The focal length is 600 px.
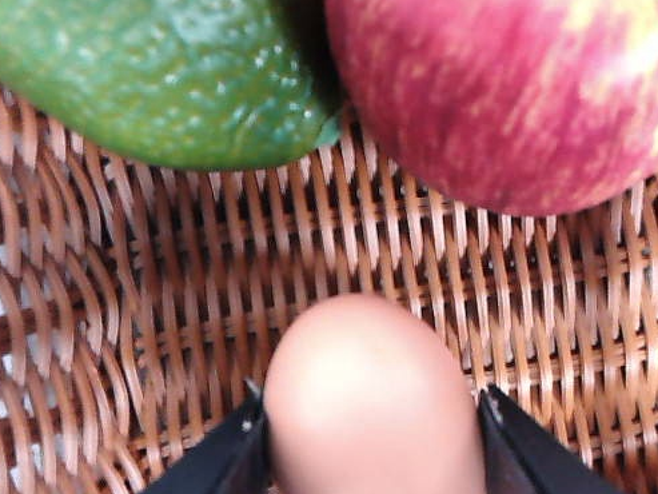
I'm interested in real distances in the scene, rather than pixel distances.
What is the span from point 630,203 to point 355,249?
0.065m

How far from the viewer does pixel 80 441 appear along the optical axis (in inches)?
5.50

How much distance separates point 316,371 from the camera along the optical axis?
0.105 meters

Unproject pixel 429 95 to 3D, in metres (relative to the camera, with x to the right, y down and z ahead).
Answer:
(0.013, -0.020, 0.081)

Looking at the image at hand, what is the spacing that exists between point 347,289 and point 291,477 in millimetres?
49

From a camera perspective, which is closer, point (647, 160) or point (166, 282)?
point (647, 160)

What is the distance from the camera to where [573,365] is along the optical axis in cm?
14.2

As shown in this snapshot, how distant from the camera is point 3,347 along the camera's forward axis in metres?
0.126

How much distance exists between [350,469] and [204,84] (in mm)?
68

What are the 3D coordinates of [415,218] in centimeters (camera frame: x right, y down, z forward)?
(2.0, -0.7, 14.1)

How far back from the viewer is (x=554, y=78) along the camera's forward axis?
0.072 m

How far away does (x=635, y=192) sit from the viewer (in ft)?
0.447

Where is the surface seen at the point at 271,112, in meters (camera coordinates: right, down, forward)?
(-0.010, -0.023, 0.108)

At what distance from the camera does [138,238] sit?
0.148 m

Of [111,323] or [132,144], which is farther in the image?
[111,323]

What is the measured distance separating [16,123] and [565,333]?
13.1 centimetres

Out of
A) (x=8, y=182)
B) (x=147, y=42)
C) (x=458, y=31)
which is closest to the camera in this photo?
(x=458, y=31)

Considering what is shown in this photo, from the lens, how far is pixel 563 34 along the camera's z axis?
0.228 feet

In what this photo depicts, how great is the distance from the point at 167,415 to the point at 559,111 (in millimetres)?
116

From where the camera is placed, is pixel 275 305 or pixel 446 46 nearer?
pixel 446 46

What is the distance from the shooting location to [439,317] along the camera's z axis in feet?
0.467

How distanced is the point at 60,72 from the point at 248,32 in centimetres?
2.9

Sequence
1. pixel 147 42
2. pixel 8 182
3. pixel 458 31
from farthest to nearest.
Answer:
pixel 8 182 → pixel 147 42 → pixel 458 31
